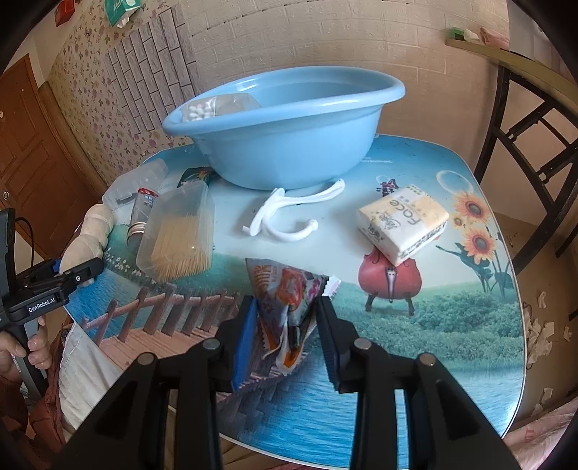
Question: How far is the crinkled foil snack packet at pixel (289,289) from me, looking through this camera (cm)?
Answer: 11 centimeters

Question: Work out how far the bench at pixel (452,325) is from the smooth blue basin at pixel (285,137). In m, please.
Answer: 0.17 meters

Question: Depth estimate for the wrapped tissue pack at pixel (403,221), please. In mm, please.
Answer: 137 millimeters

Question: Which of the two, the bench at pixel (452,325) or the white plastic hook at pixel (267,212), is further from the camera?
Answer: The white plastic hook

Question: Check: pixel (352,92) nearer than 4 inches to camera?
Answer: No

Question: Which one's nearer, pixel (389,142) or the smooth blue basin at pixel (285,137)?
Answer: The smooth blue basin at pixel (285,137)

